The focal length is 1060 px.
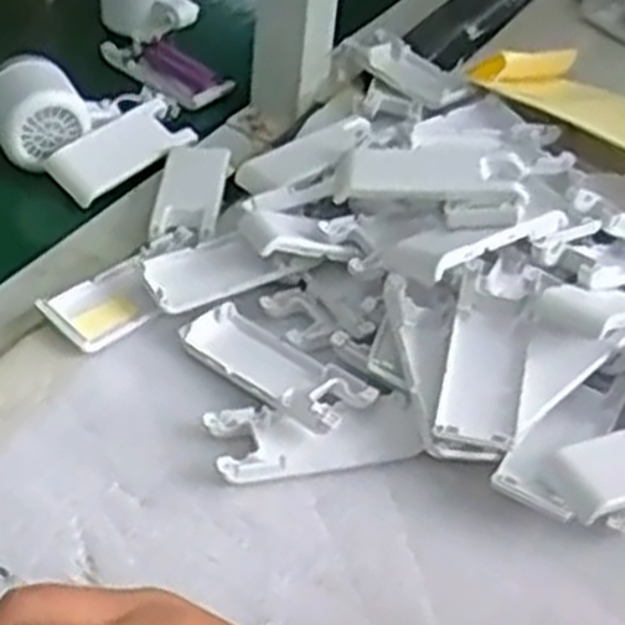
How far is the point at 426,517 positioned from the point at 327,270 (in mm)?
159

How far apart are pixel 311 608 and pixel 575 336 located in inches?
7.26

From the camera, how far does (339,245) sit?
1.894ft

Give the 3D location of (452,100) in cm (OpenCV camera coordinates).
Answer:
(9.4, -14.2, 72.4)

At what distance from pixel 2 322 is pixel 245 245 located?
0.14 meters

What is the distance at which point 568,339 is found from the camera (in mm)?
517

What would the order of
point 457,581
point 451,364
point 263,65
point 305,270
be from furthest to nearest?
point 263,65
point 305,270
point 451,364
point 457,581

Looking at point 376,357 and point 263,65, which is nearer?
point 376,357

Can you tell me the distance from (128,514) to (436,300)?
0.20 m

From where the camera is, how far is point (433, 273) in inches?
21.18

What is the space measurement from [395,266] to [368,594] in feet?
0.57

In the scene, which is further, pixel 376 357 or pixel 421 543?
pixel 376 357

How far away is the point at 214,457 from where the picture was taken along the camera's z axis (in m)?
0.50

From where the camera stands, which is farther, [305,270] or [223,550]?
[305,270]

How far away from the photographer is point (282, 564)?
47.0cm

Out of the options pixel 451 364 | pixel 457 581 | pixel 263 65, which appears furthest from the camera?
pixel 263 65

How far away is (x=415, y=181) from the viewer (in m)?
0.59

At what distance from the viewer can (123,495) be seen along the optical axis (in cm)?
48.4

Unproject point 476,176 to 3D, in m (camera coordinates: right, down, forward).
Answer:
(0.089, -0.074, 0.588)

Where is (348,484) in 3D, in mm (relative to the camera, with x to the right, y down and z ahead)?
(17, 82, 503)

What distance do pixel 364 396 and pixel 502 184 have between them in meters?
0.15

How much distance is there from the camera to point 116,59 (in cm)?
78.8

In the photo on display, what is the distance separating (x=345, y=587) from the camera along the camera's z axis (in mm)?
466
